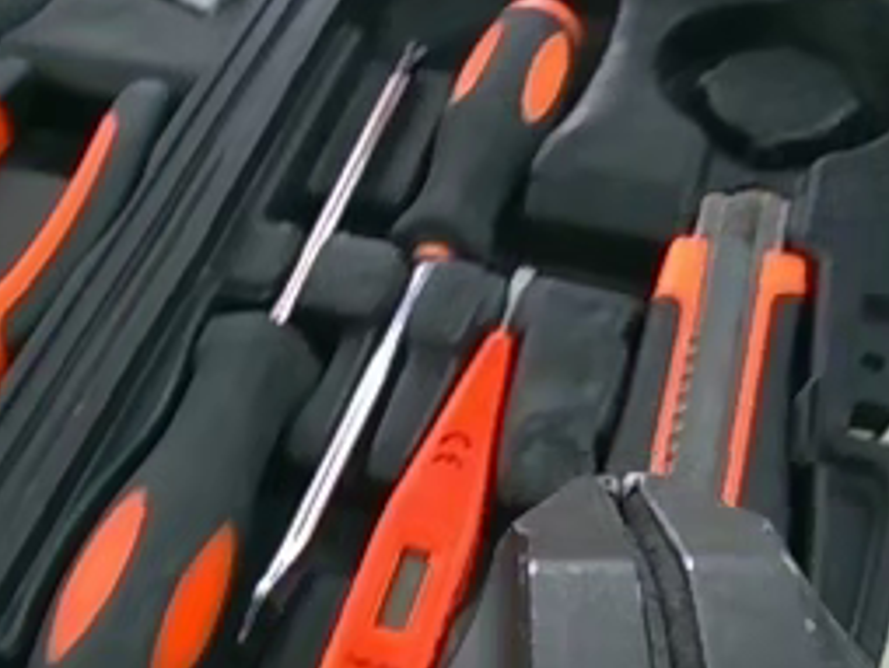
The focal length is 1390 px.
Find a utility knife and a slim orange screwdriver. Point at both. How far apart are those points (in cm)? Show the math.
Utility knife: pixel (708, 365), depth ≈ 26.6 cm
Slim orange screwdriver: pixel (386, 648), depth ≈ 23.1 cm
Gap in the image plane ≈ 7.7 cm
Depth gap = 26.6 - 23.1 = 3.5 cm
Total distance = √(gap in the image plane² + depth gap²) = √(7.7² + 3.5²) = 8.5 cm
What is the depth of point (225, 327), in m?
0.274
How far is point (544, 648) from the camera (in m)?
0.069
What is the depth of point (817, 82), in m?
0.327
